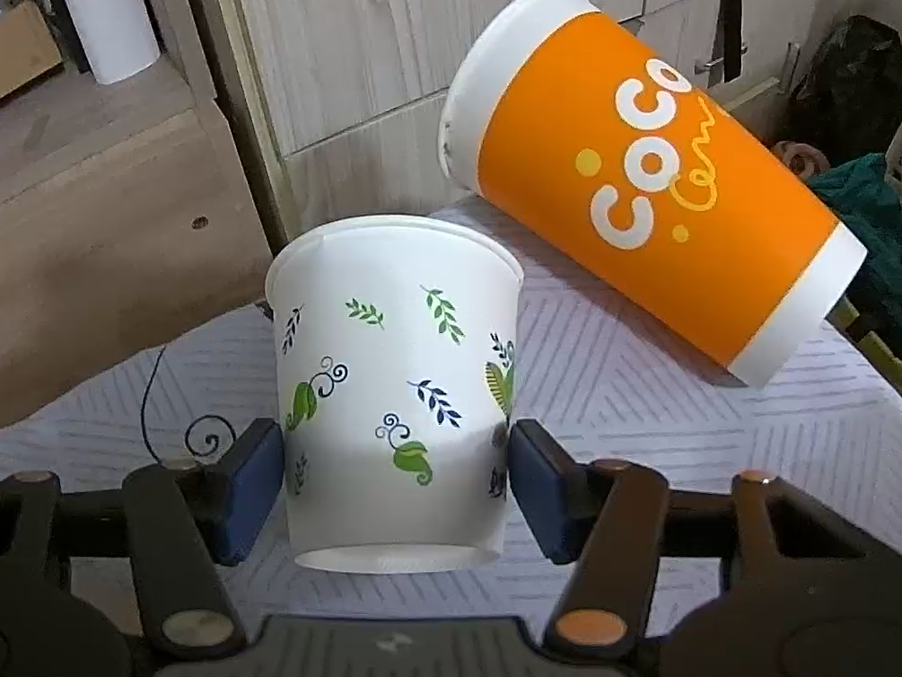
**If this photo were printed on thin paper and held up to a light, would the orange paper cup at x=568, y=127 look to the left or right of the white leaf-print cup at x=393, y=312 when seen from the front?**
Right.

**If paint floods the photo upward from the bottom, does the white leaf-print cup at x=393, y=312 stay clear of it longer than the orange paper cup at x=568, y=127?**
No.

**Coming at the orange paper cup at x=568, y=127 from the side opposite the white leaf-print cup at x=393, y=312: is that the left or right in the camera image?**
Right.

